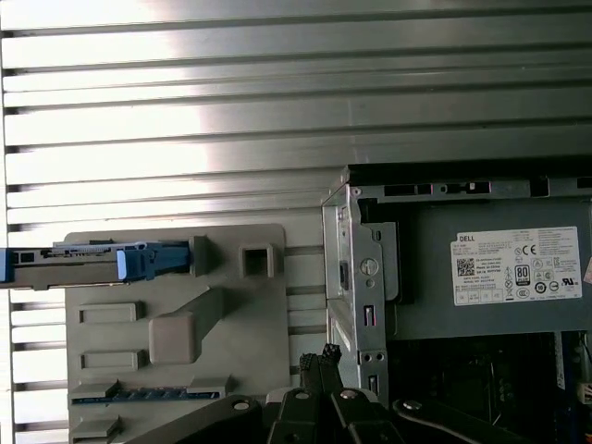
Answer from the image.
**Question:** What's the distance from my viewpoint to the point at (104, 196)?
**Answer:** 368 mm

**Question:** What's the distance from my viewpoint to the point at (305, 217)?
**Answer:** 369 mm

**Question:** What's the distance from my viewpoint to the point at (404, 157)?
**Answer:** 371 mm

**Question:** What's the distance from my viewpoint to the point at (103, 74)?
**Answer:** 370 mm

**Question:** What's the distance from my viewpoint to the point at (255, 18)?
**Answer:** 374 mm

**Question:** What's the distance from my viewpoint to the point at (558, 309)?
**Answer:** 213 mm

